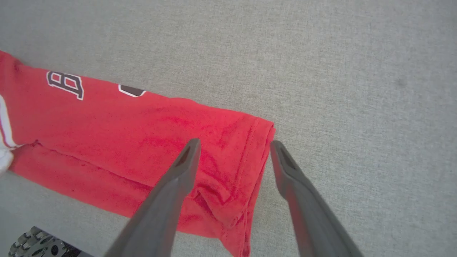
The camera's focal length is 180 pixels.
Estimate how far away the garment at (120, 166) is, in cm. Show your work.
Physical size ≈ 13.8 cm
Endpoints: (109, 211), (140, 90)
Apparent size = √((140 − 109)² + (211 − 90)²) = 125 px
Depth = focal length × physical size / apparent size = 180 × 13.8 / 125 = 19.9 cm
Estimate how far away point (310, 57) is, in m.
0.185
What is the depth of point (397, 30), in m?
0.181
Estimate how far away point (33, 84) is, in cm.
22.7
